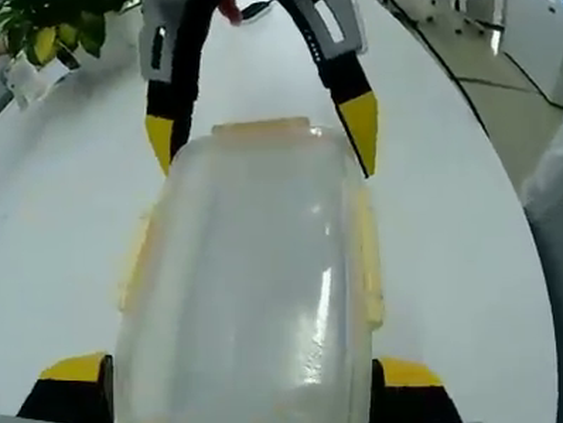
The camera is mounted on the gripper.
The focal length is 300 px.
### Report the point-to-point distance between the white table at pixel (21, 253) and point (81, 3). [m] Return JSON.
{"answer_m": 0.424}

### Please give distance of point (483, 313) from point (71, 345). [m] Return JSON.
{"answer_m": 0.314}

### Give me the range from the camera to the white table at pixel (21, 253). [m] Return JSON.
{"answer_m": 0.252}

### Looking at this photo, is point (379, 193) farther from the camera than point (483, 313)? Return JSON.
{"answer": true}

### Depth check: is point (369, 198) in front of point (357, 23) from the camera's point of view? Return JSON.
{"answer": false}

